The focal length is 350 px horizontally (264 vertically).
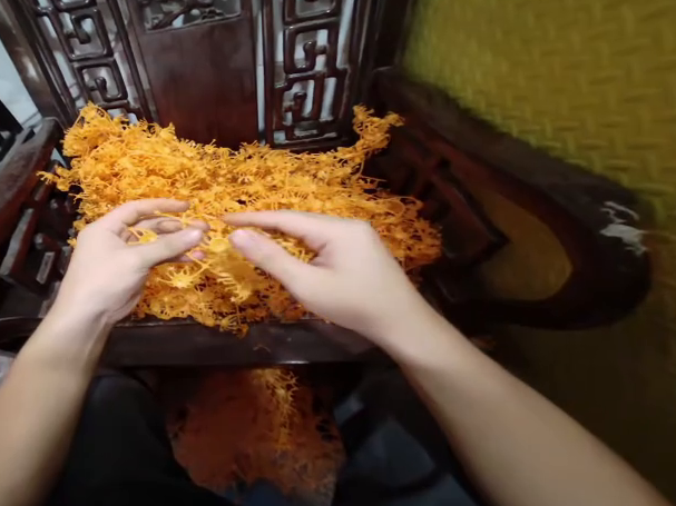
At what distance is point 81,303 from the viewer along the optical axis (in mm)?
199

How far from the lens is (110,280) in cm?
20.6

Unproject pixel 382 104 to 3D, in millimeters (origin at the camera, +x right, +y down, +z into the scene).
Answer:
(67, -313, 623)

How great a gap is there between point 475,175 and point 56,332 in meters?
0.48

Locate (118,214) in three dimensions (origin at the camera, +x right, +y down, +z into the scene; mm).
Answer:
(-159, -37, 230)

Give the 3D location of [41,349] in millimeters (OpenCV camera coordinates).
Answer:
(-193, 94, 192)

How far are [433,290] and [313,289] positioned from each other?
405 millimetres

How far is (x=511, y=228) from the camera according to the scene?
570mm

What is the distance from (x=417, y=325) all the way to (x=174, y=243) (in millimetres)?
167

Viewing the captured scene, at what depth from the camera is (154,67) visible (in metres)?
0.48

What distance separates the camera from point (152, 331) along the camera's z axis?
1.602 ft

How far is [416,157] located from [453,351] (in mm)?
424

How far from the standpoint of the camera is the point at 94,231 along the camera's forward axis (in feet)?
0.72

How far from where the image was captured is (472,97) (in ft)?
1.84

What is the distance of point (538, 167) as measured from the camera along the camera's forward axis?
44.0 cm

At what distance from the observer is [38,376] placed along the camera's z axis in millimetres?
193
